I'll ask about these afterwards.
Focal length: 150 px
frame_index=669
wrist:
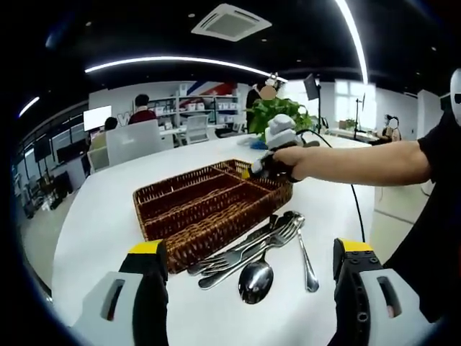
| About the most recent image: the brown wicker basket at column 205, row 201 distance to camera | 0.30m |
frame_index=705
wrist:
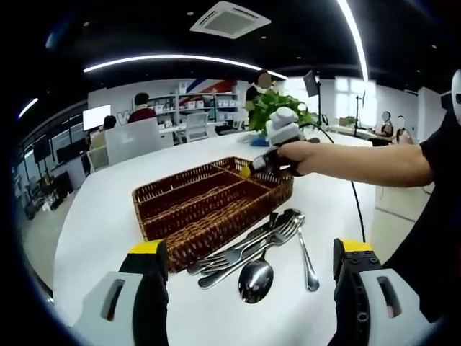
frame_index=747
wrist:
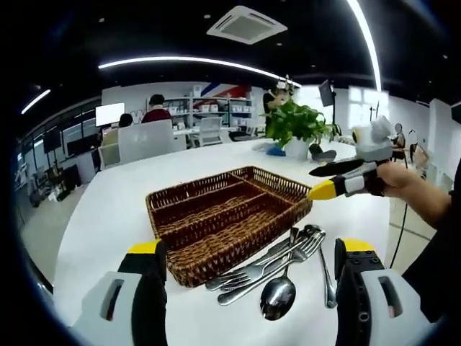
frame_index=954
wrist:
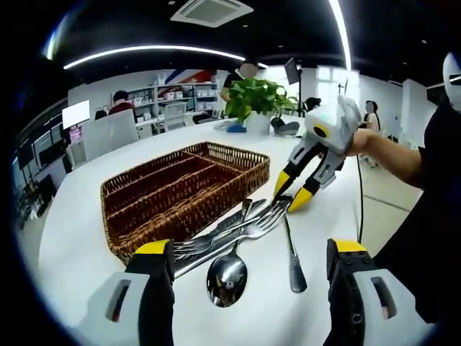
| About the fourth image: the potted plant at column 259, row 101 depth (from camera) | 0.64m |
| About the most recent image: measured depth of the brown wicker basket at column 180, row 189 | 0.27m |
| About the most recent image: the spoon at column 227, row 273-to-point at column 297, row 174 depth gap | 0.12m |
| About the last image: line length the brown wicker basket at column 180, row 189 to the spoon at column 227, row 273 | 0.18m |
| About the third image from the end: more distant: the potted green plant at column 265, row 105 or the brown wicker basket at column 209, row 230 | the potted green plant |
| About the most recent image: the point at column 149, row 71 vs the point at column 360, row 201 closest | the point at column 360, row 201 |
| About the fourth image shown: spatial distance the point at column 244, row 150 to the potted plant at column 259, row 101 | 0.39m |
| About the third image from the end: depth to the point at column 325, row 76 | 3.38m |
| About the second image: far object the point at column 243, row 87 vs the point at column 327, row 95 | the point at column 243, row 87 |
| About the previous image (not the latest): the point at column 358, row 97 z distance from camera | 2.96m |
